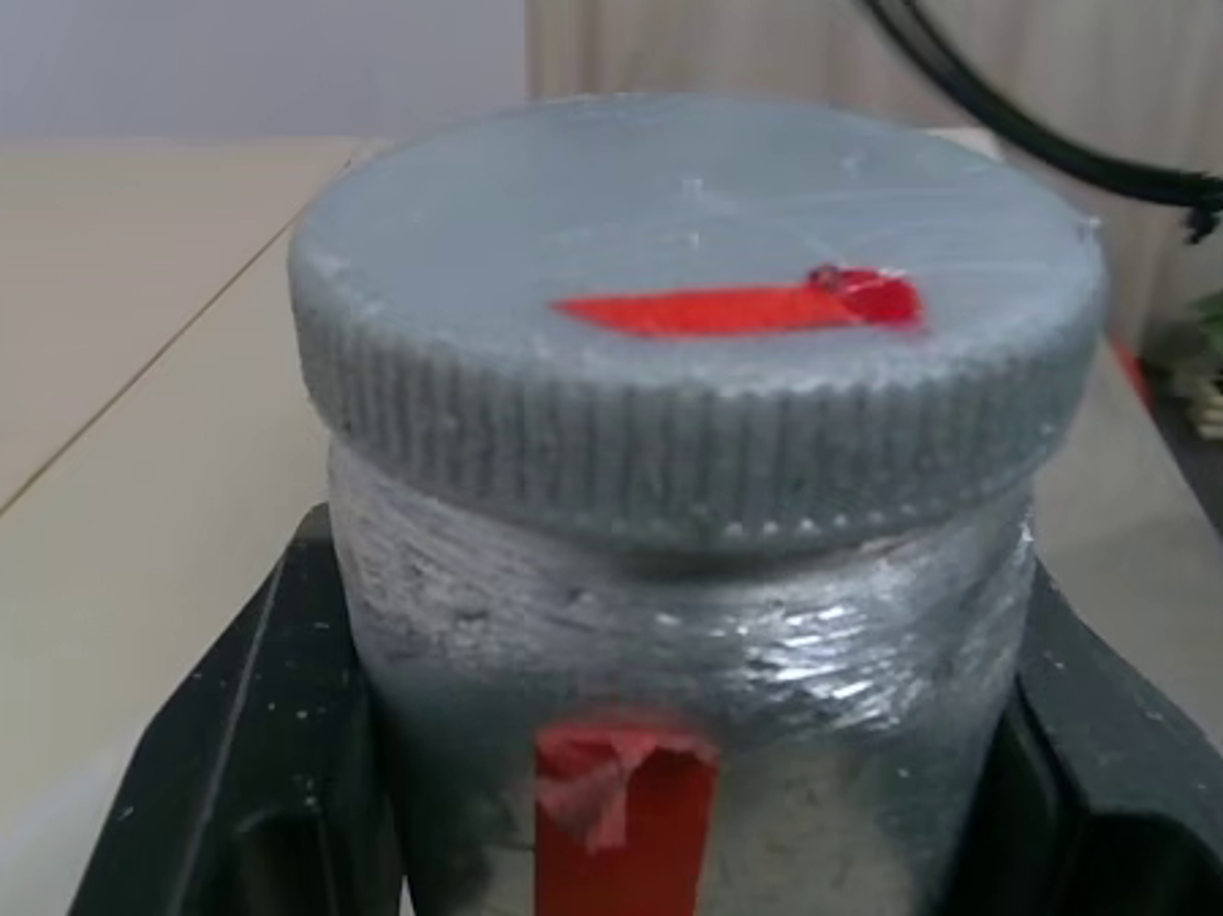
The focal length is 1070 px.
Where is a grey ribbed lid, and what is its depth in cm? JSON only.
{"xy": [824, 183], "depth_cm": 6.7}
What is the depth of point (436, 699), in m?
0.062
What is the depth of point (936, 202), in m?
0.065
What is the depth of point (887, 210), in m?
0.064
